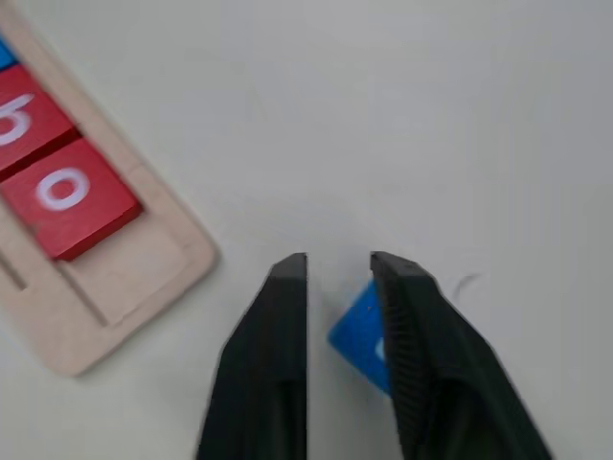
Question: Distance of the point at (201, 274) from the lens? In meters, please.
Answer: 0.134 m

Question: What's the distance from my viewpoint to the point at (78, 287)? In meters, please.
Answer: 0.126 m

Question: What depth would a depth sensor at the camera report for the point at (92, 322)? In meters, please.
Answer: 0.124 m

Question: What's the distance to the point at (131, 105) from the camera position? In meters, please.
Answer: 0.148 m

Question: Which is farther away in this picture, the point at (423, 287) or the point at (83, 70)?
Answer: the point at (83, 70)

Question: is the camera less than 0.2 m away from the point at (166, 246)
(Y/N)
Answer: Y

